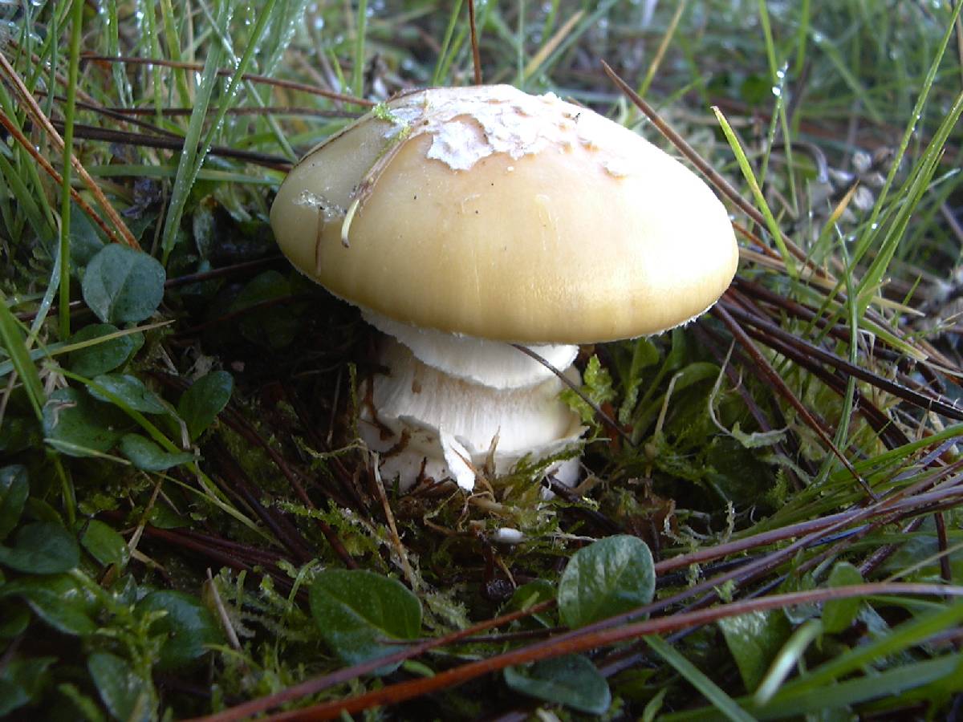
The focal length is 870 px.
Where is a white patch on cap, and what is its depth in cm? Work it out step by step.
Location: (483, 122)
Edge pixels: (395, 122), (574, 124)
Size in pixels = √((574 − 395)² + (124 − 122)²) = 179 px
Physical size ≈ 2.9 cm
Distance = focal length × physical size ÷ size in pixels = 870 × 2.9 ÷ 179 = 14.1 cm
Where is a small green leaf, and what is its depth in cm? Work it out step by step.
Location: (363, 614)
Edge pixels: (311, 593), (417, 634)
Size in pixels = √((417 − 311)² + (634 − 593)²) = 114 px
Physical size ≈ 1.6 cm
Distance = focal length × physical size ÷ size in pixels = 870 × 1.6 ÷ 114 = 12.2 cm
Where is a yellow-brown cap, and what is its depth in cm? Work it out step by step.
Location: (505, 221)
Edge pixels: (278, 193), (737, 251)
Size in pixels = √((737 − 278)² + (251 − 193)²) = 463 px
Physical size ≈ 7.0 cm
Distance = focal length × physical size ÷ size in pixels = 870 × 7.0 ÷ 463 = 13.2 cm
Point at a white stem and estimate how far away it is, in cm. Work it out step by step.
Location: (476, 355)
Edge pixels: (362, 314), (564, 369)
Size in pixels = √((564 − 362)² + (369 − 314)²) = 209 px
Physical size ≈ 3.7 cm
Distance = focal length × physical size ÷ size in pixels = 870 × 3.7 ÷ 209 = 15.4 cm
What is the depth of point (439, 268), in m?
0.125
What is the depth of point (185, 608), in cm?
11.9
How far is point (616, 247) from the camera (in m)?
0.129
